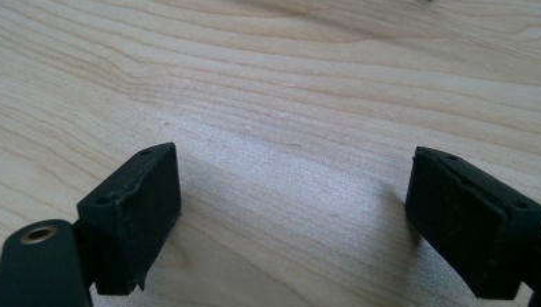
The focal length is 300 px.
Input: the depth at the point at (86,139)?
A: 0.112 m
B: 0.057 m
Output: A
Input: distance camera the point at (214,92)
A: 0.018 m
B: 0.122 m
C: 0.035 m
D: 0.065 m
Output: B
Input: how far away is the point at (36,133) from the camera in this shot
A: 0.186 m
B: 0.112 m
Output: B
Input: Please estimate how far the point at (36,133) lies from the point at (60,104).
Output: 0.014 m
